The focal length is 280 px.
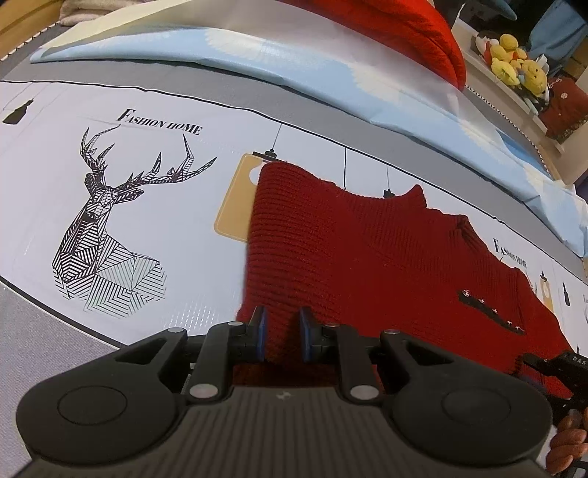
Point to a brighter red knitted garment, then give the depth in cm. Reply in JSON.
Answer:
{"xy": [422, 33], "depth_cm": 36.8}

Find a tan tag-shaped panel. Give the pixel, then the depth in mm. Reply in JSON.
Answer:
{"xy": [235, 198], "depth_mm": 271}

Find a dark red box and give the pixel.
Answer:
(566, 107)

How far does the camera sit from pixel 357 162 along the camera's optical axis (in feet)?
1.155

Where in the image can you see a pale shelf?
(515, 99)

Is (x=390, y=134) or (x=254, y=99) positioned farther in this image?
(x=390, y=134)

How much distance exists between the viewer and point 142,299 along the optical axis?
203mm

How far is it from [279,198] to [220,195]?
7.3cm

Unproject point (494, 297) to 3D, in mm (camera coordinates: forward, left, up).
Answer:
(281, -273, -66)

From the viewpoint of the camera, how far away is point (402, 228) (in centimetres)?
27.1

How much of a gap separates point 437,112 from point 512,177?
0.244 m

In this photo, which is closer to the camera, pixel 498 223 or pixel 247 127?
pixel 247 127

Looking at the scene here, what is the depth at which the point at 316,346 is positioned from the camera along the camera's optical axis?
0.328ft

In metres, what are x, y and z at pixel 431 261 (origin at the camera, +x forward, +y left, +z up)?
(0.268, -0.157, -0.015)

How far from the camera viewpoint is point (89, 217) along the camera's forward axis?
217 mm

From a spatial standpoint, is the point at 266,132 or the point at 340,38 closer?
the point at 266,132

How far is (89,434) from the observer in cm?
3.7

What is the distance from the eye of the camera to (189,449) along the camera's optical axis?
0.133 ft

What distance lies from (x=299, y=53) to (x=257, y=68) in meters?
0.109

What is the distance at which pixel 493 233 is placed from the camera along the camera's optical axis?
383 millimetres

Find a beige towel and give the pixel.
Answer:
[81, 11]

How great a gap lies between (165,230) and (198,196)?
4.9 cm

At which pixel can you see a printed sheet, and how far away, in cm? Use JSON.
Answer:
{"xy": [154, 205], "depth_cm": 24.3}
